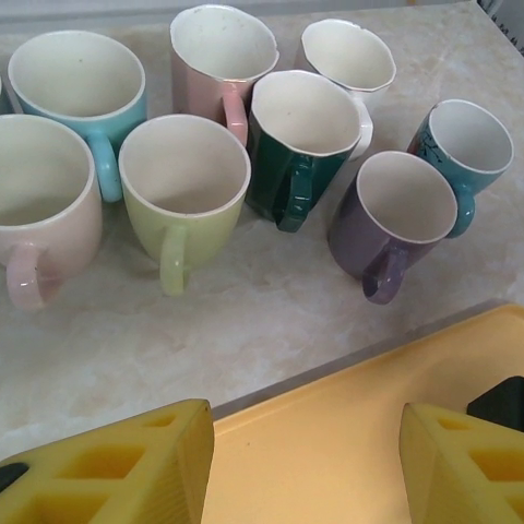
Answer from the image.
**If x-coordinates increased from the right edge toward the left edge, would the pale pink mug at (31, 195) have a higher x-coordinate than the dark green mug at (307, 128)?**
yes

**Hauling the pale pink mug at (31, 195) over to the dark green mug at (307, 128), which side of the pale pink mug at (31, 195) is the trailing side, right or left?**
left

